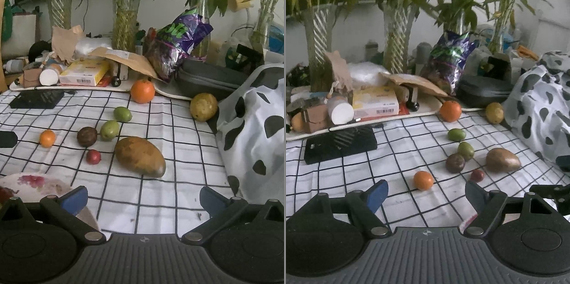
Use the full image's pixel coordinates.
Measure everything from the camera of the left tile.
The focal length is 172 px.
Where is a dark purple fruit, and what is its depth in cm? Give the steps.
Pixel: (87, 136)
Endpoints: (86, 126), (86, 147)
Span in the image = 147 − 126 = 21 px
Real span ≈ 3.3 cm
Distance from the camera = focal length × real span ÷ span in the image = 172 × 3.3 ÷ 21 = 27.0 cm
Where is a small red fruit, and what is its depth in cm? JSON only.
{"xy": [93, 156], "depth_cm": 23.4}
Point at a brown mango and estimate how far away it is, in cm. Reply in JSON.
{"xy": [140, 156], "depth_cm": 21.9}
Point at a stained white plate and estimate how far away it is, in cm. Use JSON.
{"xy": [32, 183], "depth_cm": 18.2}
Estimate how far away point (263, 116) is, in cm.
23.6
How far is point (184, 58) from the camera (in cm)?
38.9
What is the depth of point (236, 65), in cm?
42.8
